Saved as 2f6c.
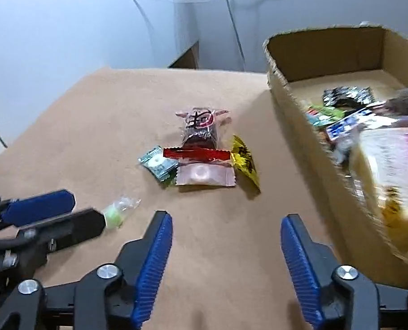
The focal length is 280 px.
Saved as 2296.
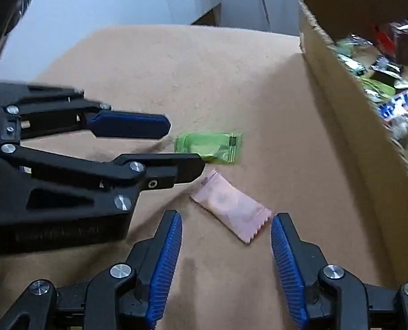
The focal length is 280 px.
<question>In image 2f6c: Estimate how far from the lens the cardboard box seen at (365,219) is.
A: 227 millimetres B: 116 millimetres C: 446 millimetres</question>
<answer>B</answer>
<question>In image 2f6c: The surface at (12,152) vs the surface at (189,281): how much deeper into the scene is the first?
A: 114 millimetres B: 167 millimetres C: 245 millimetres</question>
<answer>B</answer>
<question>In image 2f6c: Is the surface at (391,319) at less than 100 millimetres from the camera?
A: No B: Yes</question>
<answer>B</answer>
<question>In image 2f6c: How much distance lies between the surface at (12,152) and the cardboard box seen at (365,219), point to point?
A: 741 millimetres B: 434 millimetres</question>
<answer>B</answer>
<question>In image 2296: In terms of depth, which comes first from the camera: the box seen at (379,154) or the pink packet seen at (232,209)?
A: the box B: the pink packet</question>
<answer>A</answer>
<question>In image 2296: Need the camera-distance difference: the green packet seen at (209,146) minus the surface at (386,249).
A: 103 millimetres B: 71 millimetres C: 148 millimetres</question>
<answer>B</answer>
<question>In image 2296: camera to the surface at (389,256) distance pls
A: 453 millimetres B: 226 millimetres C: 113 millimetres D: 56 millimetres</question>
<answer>C</answer>
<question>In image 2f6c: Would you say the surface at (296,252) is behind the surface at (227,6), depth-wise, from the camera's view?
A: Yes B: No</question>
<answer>B</answer>
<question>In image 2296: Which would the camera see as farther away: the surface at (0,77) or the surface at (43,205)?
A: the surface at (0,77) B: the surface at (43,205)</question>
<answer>A</answer>
